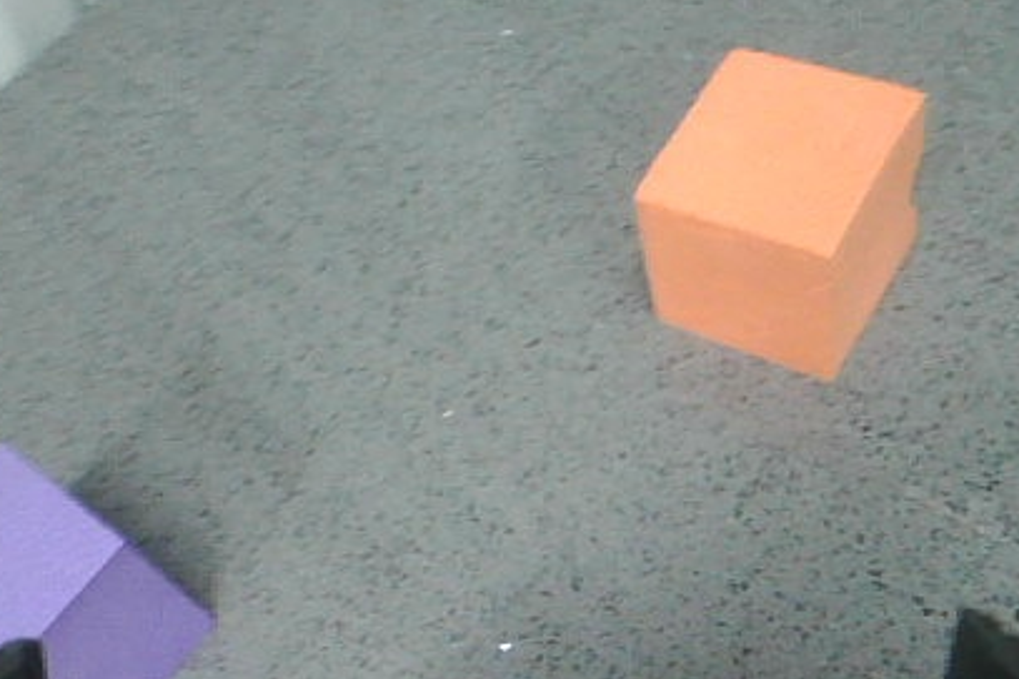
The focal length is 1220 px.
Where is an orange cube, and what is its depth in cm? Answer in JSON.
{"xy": [774, 201], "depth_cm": 32.9}
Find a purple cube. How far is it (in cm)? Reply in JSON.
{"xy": [8, 559], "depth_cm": 33.5}
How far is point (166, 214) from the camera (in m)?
0.473
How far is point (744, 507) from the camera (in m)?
0.356
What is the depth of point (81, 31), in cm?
54.2
